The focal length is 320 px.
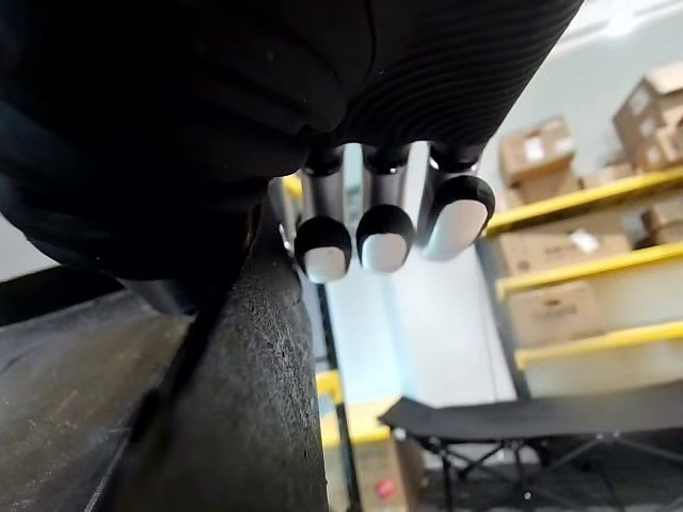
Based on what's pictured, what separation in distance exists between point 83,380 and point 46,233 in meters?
0.08

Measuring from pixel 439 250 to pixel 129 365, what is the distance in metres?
0.12

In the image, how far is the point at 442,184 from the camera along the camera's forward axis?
10.5cm

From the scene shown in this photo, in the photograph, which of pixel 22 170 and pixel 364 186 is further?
pixel 364 186

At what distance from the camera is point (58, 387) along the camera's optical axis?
0.12 meters

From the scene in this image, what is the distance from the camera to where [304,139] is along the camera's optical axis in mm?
72

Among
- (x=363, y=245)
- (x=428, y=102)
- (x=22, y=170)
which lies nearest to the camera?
(x=22, y=170)

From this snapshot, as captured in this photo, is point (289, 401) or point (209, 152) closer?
point (209, 152)

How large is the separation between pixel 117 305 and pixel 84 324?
0.04 metres

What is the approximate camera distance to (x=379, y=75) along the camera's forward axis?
0.07 metres

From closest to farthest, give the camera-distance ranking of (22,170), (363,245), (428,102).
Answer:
(22,170)
(428,102)
(363,245)

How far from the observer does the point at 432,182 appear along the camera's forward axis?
0.11 m

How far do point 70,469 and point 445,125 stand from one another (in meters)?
0.11

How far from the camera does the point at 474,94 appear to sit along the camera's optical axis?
71 mm

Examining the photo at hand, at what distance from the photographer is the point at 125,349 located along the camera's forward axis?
12.9 centimetres

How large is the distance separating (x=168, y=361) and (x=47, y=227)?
1.53 inches

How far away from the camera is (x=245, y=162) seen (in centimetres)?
6.4

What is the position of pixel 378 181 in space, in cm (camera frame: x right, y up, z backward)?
(1.6, 3.1, -11.4)

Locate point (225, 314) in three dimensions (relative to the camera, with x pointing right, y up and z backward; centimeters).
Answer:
(-2.1, -0.9, -6.4)

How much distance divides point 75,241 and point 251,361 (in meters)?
0.04

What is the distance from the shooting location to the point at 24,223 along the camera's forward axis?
0.214 ft

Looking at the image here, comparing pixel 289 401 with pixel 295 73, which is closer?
pixel 295 73

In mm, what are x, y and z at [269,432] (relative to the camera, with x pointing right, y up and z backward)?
(-13, -33, -66)
